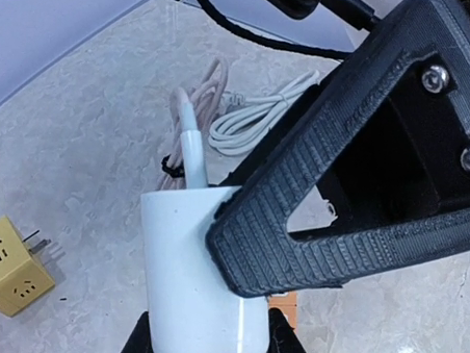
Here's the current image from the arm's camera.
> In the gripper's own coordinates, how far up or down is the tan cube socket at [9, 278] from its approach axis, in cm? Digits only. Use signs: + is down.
12.1
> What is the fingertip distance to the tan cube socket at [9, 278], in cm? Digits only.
23.1
